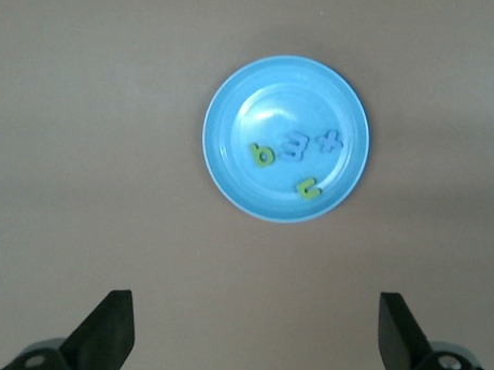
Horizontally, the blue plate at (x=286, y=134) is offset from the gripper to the right.
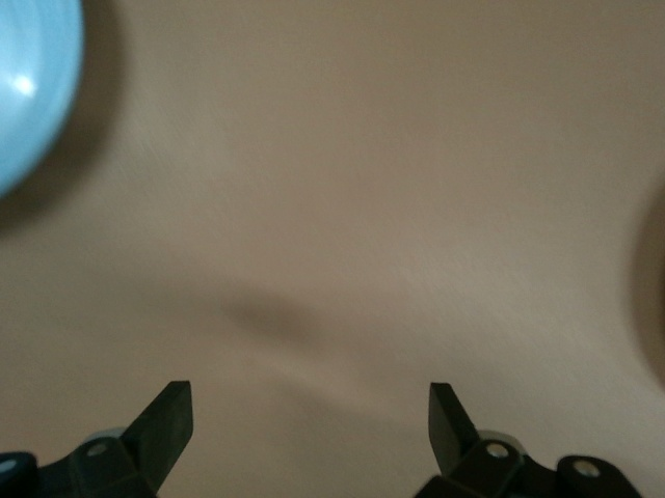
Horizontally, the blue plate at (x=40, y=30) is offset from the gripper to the left.
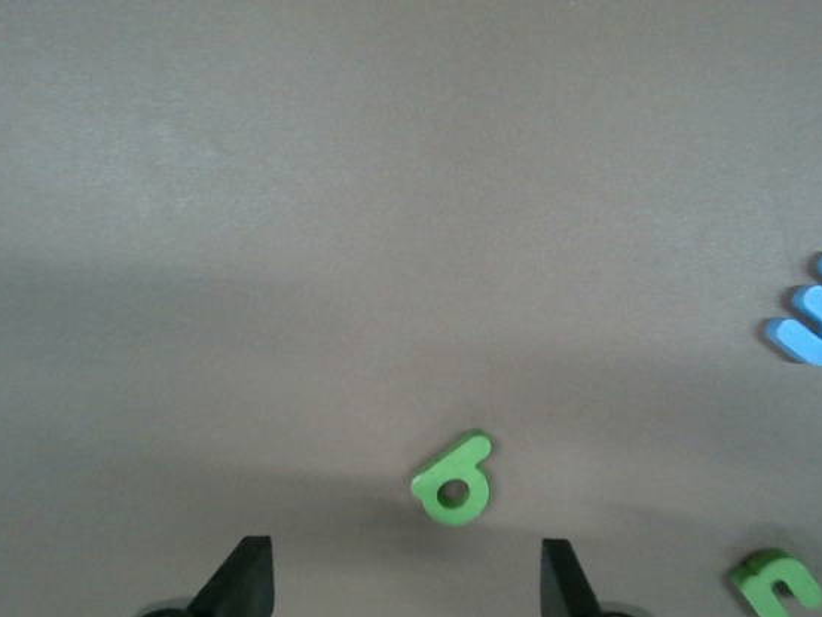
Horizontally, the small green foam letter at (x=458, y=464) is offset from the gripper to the right.
